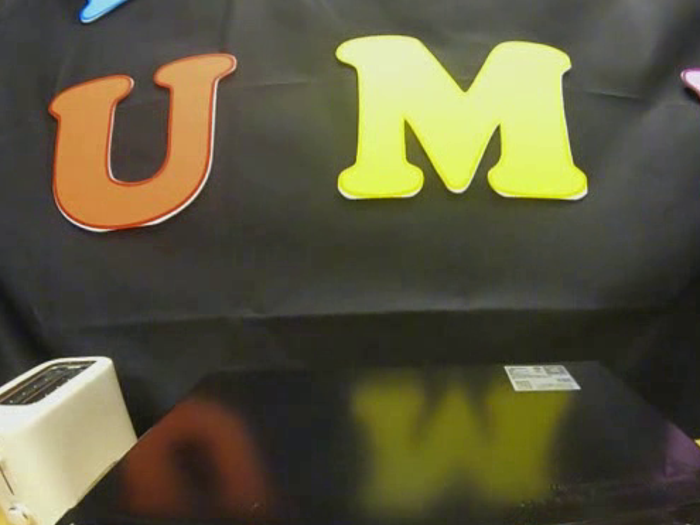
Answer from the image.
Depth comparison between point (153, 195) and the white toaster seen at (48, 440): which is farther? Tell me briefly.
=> Point (153, 195), by depth.
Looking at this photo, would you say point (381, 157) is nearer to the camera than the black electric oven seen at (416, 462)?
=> Nope.
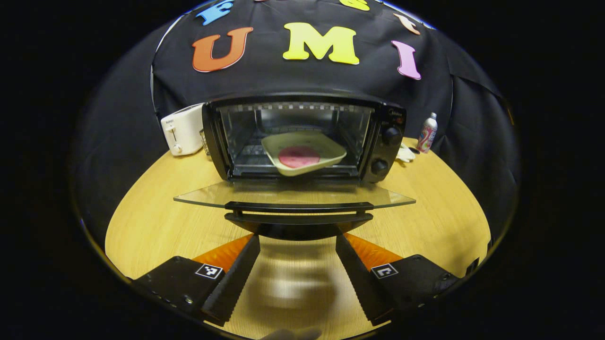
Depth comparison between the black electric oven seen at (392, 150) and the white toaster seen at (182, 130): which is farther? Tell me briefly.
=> The white toaster, by depth.
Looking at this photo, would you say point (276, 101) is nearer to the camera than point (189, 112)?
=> Yep.
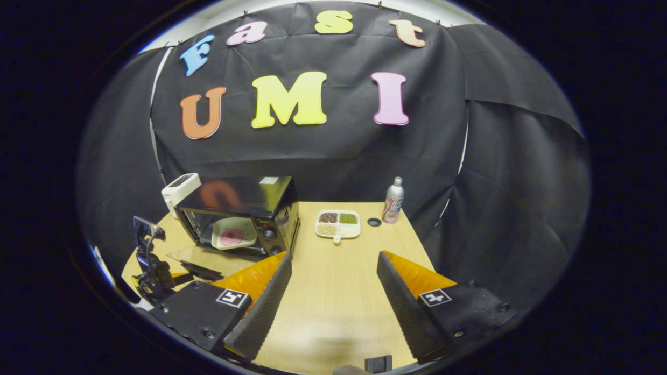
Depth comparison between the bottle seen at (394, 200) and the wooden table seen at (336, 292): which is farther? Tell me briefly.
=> The bottle, by depth.
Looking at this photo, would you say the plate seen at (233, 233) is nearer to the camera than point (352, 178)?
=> Yep.
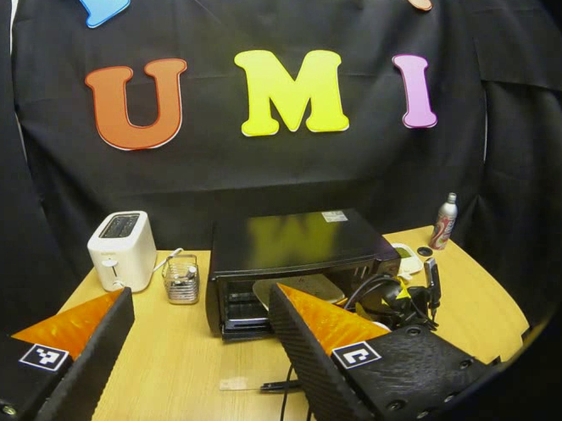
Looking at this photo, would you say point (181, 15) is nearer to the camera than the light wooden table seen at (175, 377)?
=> Nope.
